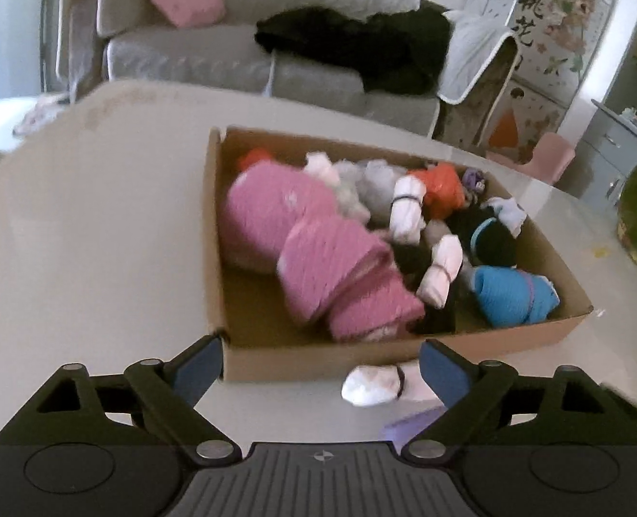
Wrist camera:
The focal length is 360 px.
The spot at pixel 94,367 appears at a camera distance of 7.1 inches.
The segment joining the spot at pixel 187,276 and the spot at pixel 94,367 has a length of 3.8 inches.
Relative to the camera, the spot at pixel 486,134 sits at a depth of 51.6 inches.
